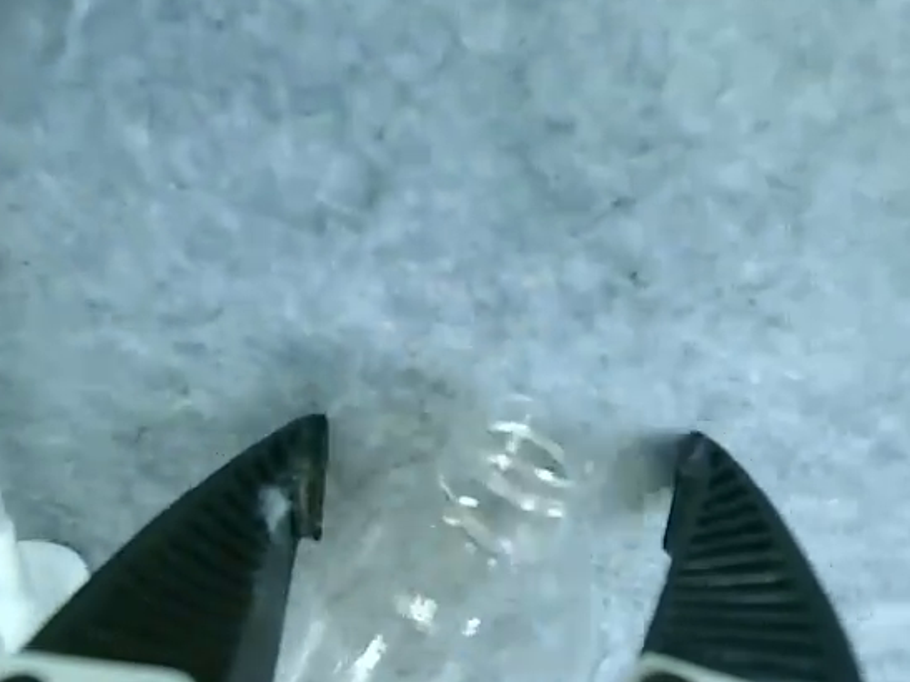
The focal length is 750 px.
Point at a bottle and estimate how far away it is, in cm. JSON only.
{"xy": [461, 601], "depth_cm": 13.5}
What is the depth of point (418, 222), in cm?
10.3
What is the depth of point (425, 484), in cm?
12.3
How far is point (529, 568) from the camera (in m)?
0.130
